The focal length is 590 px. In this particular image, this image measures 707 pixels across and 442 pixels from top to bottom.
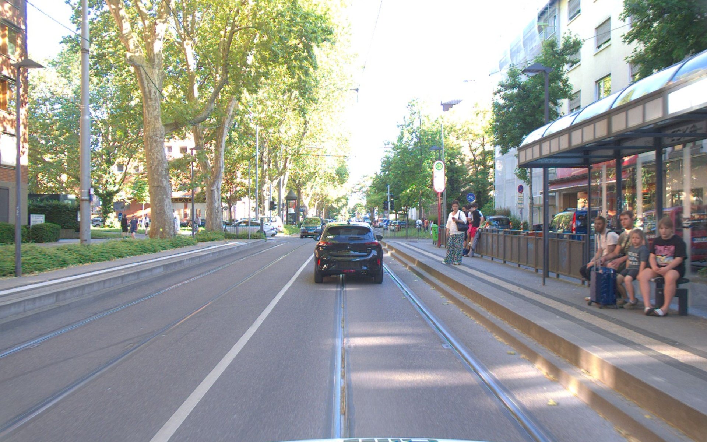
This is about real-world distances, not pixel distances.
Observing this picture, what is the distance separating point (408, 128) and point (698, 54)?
5737cm

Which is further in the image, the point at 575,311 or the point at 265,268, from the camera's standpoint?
the point at 265,268

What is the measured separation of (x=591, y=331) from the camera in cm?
638

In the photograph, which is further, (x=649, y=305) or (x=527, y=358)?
(x=649, y=305)

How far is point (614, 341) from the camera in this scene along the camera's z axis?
5.87 metres

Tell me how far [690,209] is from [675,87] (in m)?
2.76

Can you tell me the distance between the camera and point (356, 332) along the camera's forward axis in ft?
26.9

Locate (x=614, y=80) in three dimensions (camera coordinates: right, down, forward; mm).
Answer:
(13119, -6719, 30642)

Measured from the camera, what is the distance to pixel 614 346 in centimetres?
560

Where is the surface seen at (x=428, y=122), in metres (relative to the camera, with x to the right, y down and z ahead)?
(7.28, -9.54, 62.79)

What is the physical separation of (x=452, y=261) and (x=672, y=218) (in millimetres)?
8658

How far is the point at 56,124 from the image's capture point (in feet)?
221

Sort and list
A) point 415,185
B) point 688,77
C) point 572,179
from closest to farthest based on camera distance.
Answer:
1. point 688,77
2. point 572,179
3. point 415,185

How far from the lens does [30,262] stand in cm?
1383

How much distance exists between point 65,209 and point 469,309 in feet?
135

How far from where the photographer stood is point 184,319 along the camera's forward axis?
9586 millimetres

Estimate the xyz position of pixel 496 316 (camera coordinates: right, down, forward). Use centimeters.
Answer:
(198, 137, 857)

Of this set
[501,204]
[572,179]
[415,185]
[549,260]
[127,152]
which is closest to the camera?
[549,260]

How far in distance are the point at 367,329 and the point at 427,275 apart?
6.62m

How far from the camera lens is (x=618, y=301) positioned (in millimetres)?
8671

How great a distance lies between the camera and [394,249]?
26598mm

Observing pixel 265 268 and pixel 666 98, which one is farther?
pixel 265 268

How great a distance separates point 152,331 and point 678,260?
7181 mm
